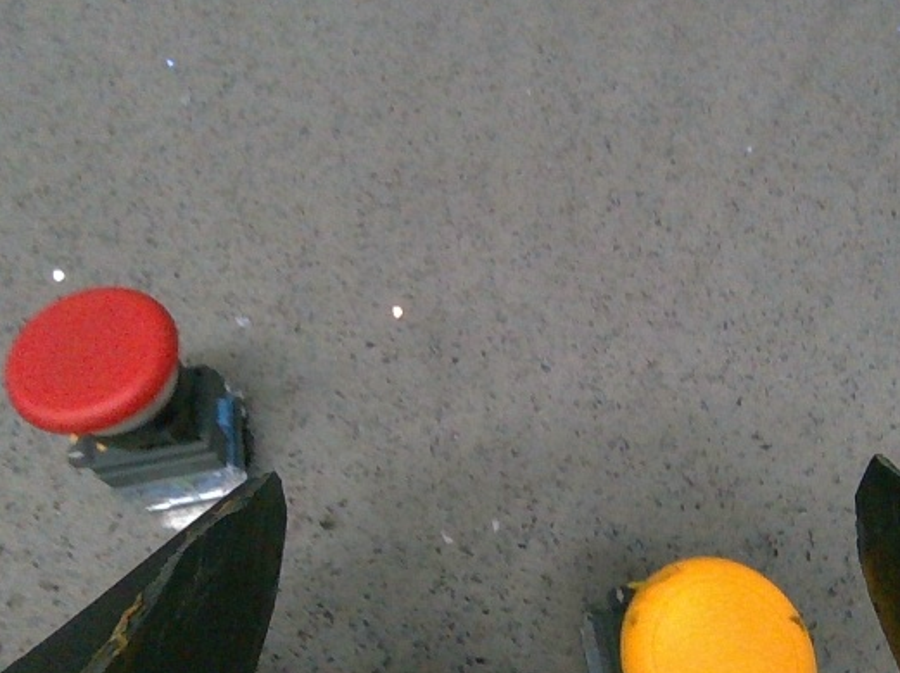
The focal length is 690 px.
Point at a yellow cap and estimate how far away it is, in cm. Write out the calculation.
Location: (716, 654)
Opposite edges: (621, 653), (814, 653)
Apparent span = 814 - 621 = 193 px
Actual span ≈ 3.4 cm
Distance = focal length × actual span / apparent span = 690 × 3.4 / 193 = 12.2 cm
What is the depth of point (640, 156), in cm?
30.6
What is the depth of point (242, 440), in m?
0.209
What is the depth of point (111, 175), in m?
0.283
